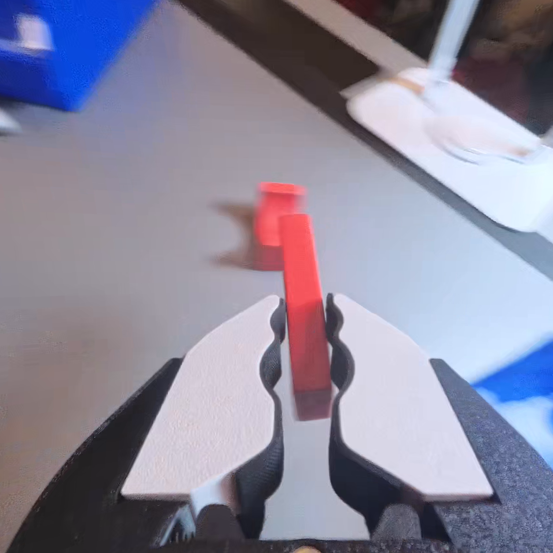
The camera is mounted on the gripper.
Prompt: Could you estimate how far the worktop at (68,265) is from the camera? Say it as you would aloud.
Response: two hundred fifty-seven millimetres

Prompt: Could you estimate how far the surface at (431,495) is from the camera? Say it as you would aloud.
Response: fifty-six millimetres

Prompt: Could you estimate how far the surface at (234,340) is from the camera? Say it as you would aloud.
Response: one hundred two millimetres

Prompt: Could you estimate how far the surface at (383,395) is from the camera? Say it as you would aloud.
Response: seventy-eight millimetres

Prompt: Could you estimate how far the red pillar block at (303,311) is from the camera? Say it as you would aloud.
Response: one hundred thirty millimetres

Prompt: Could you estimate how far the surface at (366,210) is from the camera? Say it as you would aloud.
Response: three hundred twenty millimetres

